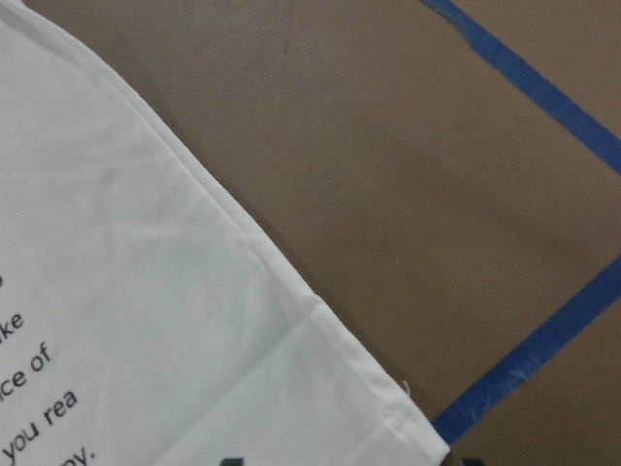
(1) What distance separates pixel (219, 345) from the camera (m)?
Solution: 0.182 meters
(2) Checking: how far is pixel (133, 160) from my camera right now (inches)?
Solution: 8.2 inches
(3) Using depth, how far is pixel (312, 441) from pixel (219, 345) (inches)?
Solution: 2.0 inches
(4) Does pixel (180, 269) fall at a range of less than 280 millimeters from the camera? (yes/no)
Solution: yes
